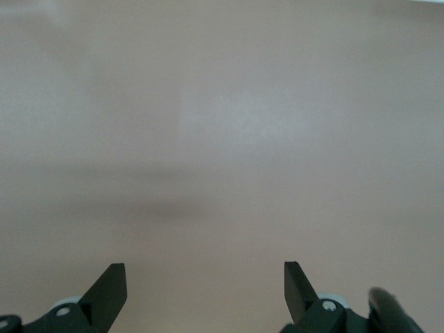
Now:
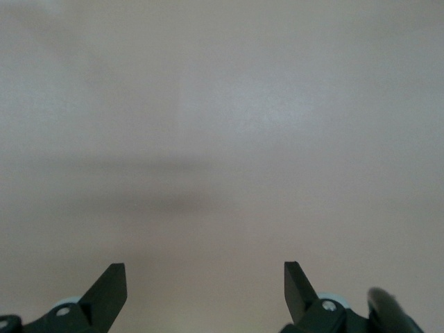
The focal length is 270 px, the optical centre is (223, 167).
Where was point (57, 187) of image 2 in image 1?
[54, 195]
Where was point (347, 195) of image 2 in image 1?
[342, 210]
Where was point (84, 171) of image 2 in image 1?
[83, 179]
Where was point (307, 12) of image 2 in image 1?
[306, 33]
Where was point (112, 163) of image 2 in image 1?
[111, 172]
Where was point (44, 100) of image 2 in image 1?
[45, 108]
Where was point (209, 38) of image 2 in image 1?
[212, 54]
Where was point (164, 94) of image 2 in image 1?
[165, 106]
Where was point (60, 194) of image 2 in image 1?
[56, 202]
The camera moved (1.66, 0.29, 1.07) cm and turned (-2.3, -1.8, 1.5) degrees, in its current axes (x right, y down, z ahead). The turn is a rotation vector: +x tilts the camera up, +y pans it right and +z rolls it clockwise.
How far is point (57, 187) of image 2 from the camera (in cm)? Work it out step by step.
Match in image 1: (54, 195)
Lens distortion: small
With the camera's turn undone = (54, 195) rotated by (2.3, 1.8, -1.5) degrees = (67, 188)
Parallax in x = 67 − 57 = 10 px
Pixels from centre = 67 − 223 = -156 px
Depth = (focal length × move right − pixels from centre × move ahead) ÷ parallax = (270 × 1.66 − (-156) × 1.07) ÷ 10 = (448.2 − (-166.92)) ÷ 10 = 615.12 ÷ 10 = 61.5 cm
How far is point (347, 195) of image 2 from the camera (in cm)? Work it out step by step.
Match in image 1: (342, 210)
Lens distortion: small
With the camera's turn undone = (342, 210) rotated by (2.3, 1.8, -1.5) degrees = (353, 196)
Parallax in x = 353 − 347 = 6 px, too small to triangulate
Depth by eye ≈ 63.7 cm
